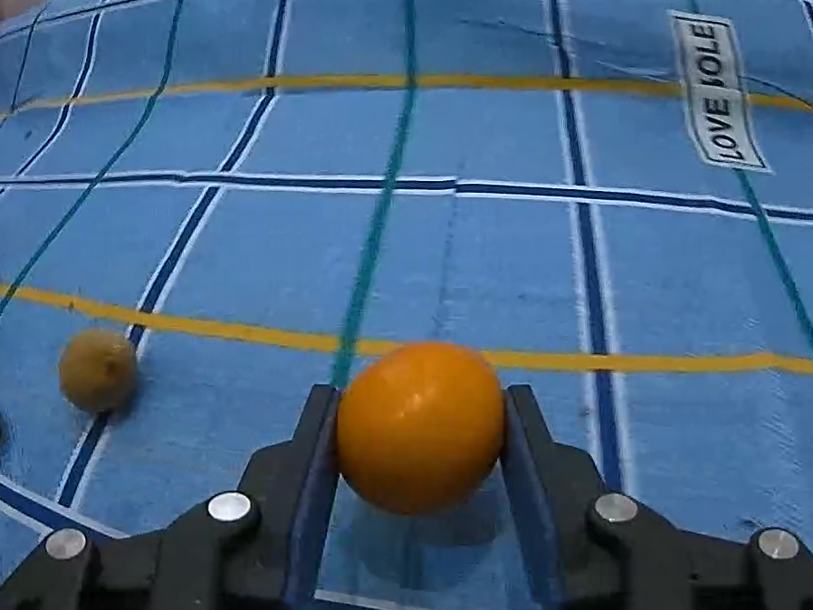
The orange at column 422, row 420 is approximately 3.3 cm in width.
The orange at column 422, row 420 is at a depth of 10.1 cm.
Seen from the camera, of the small fruit at column 95, row 367 and the white label at column 719, row 114 the further one is the white label.
